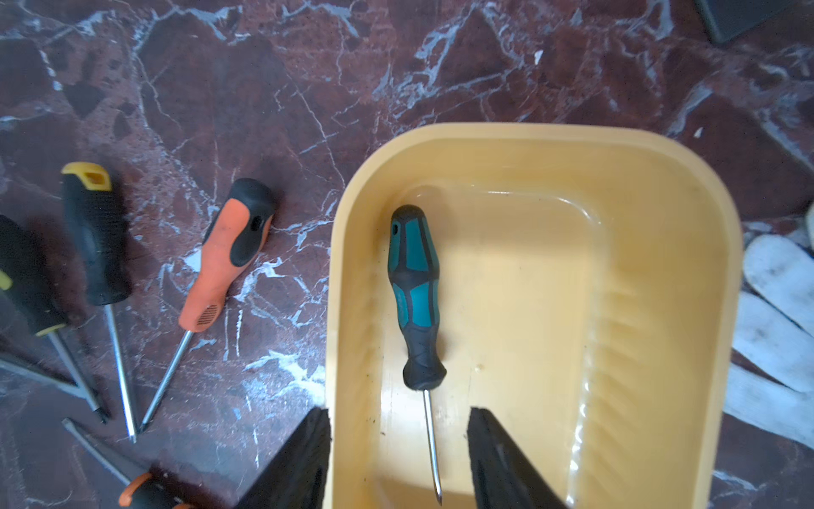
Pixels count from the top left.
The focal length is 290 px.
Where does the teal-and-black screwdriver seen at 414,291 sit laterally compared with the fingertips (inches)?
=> Right by 0.3 inches
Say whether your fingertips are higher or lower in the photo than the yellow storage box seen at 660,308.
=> Lower
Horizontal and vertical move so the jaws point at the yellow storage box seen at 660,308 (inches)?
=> Right by 5.0 inches, then up by 0.1 inches
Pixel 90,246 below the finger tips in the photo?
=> No
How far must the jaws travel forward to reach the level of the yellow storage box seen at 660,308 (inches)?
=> Roughly 2.1 inches
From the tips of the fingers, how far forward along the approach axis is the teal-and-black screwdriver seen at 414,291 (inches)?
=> Roughly 2.7 inches
